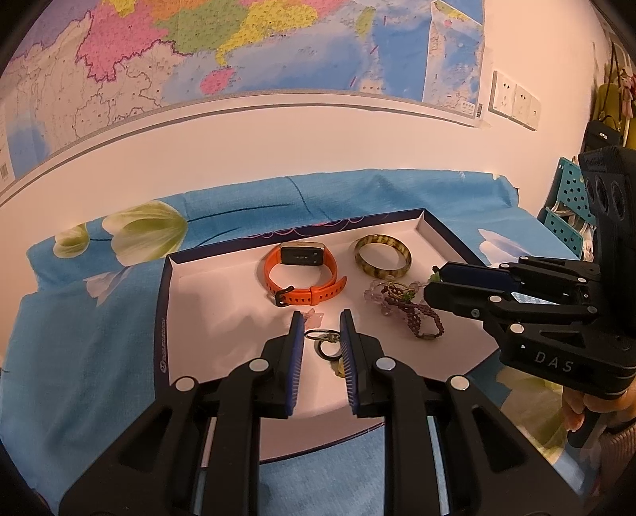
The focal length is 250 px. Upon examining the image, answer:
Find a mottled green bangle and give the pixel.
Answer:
[382,273]

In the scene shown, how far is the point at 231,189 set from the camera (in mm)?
278

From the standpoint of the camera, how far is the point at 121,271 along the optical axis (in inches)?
8.40

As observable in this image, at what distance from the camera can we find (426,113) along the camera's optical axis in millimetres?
301

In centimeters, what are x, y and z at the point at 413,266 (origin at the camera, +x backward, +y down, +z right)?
(-24.9, 1.1, 10.0)

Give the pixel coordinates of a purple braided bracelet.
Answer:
(417, 318)

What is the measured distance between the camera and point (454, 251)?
249 mm

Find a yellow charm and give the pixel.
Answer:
(342, 368)

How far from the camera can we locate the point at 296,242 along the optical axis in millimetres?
230

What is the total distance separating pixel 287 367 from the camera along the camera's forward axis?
8.1cm

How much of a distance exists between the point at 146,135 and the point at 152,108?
3.2 cm

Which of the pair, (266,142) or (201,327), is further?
(266,142)

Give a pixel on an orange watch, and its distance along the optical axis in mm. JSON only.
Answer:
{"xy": [314, 294], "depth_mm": 197}

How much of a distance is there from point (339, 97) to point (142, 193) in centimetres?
27.4

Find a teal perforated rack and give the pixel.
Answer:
(571, 195)

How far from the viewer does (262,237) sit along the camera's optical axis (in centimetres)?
23.2

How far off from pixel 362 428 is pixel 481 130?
0.501 m

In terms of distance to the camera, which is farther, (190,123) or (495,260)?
(495,260)

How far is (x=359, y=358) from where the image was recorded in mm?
84

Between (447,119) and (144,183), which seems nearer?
(144,183)

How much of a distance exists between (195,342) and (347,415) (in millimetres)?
127

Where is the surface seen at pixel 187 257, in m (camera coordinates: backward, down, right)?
(-0.211, 0.002, -0.127)
